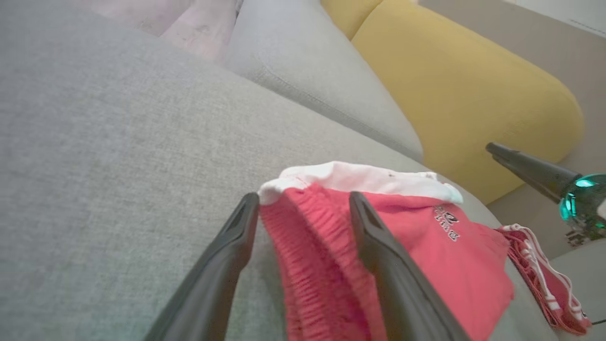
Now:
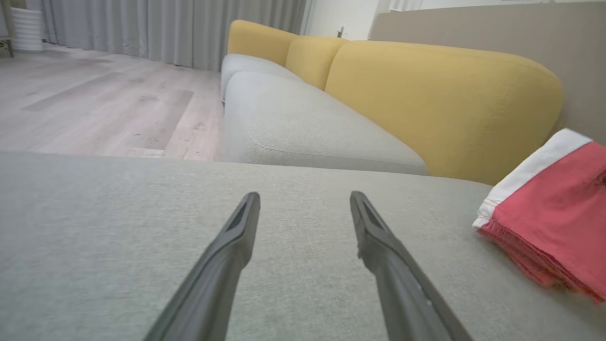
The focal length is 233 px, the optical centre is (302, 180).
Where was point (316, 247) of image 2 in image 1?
hidden
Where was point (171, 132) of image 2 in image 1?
[169, 23]
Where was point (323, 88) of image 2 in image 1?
[350, 37]
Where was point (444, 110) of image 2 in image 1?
[465, 108]
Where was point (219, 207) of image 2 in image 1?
[205, 113]
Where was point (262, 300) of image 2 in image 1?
hidden
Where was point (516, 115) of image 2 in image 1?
[530, 139]
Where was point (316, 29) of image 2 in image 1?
out of view
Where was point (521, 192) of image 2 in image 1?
moved
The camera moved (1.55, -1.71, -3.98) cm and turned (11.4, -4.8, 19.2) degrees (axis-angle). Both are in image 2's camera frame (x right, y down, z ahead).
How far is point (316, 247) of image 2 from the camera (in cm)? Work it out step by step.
In image 1: hidden, so can't triangulate
Depth by eye ≈ 20.5 cm
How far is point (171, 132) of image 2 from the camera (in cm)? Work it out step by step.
In image 1: (169, 23)
Lens distortion: small
Without the rotation = (169, 23) rotated by (-11.4, 4.8, -19.2) degrees = (172, 129)
Parallax in y = 129 - 132 = -3 px, too small to triangulate
Depth by eye ≈ 121.5 cm
